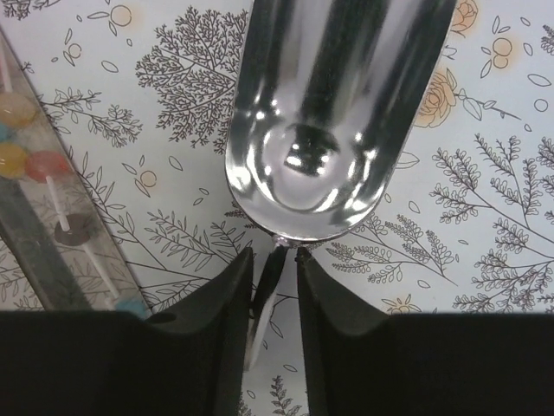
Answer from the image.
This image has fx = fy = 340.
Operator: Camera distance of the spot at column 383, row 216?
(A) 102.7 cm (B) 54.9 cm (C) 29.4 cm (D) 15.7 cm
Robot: (D)
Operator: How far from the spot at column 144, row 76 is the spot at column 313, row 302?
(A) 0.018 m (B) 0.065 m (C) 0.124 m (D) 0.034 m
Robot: (C)
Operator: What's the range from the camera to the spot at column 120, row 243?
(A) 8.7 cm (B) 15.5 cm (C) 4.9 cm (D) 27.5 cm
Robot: (B)
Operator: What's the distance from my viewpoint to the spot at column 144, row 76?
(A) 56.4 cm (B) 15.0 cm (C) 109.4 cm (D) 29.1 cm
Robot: (B)
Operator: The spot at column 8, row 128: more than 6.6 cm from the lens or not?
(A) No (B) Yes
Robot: (B)
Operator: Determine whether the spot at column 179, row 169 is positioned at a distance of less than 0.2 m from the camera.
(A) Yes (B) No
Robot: (A)
